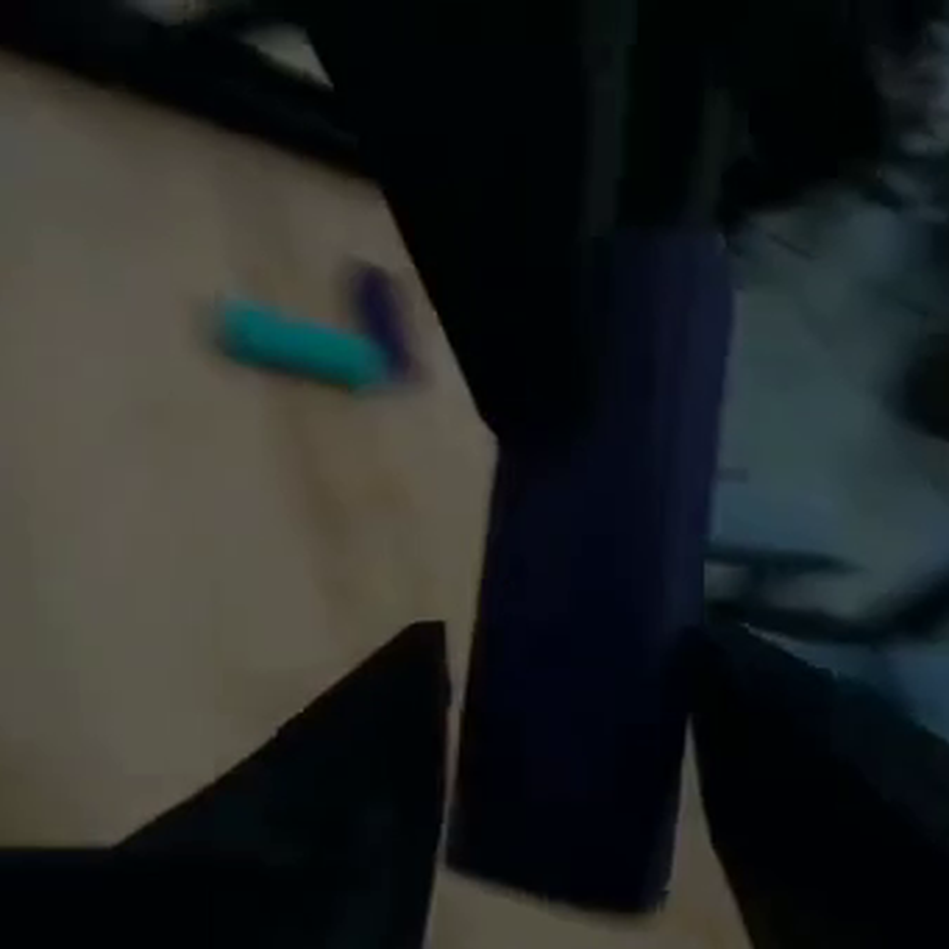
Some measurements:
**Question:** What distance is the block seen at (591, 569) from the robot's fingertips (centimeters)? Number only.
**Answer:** 1.4

